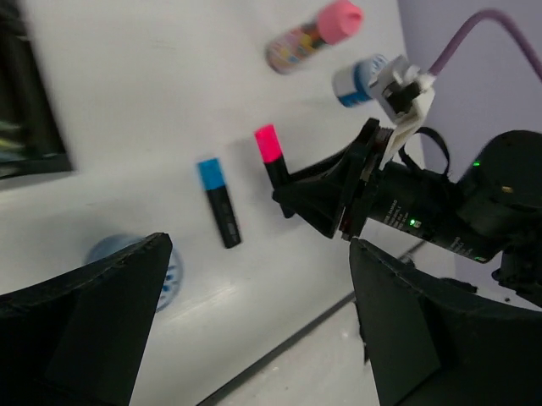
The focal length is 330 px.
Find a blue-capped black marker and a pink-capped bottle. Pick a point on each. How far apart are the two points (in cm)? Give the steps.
Blue-capped black marker: at (209, 168), depth: about 36.9 cm
Pink-capped bottle: at (337, 21), depth: about 35.6 cm
Difference across the image: about 21.1 cm
Depth difference = 36.9 - 35.6 = 1.3 cm
Straight-line distance = sqrt(difference across the image^2 + depth difference^2) = sqrt(21.1^2 + 1.3^2) = 21.1 cm
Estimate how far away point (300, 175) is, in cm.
36.4
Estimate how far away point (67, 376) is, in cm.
7.8
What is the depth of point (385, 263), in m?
0.11
